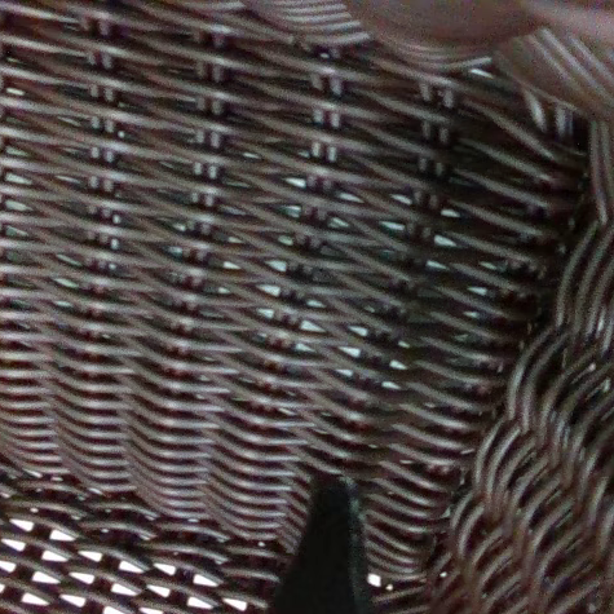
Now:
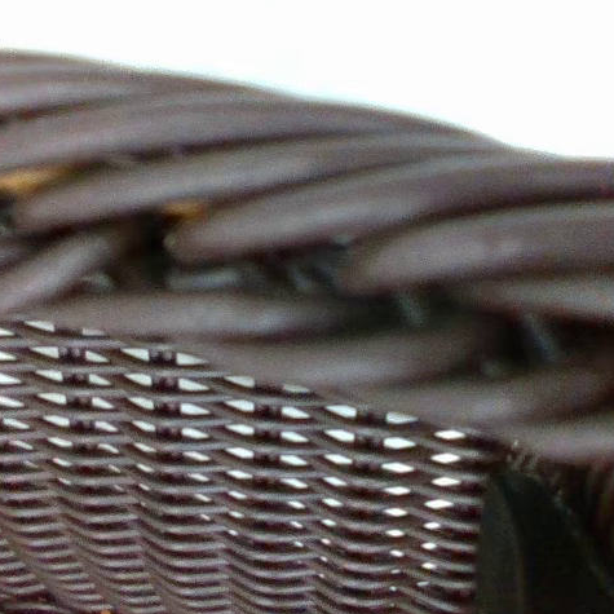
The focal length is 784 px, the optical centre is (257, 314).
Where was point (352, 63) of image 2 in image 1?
out of view
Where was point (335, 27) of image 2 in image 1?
out of view
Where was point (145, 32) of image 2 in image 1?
out of view
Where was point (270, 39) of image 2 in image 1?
out of view
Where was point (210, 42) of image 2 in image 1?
out of view
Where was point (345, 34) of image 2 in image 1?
out of view
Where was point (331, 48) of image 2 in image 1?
out of view
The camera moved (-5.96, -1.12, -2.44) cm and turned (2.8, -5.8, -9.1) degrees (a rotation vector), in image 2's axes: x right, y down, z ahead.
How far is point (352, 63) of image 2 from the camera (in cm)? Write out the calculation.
Same point in image 1: out of view, so can't triangulate
Depth ≈ 19.8 cm
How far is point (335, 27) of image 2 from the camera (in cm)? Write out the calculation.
Same point in image 1: out of view, so can't triangulate
Depth ≈ 19.5 cm
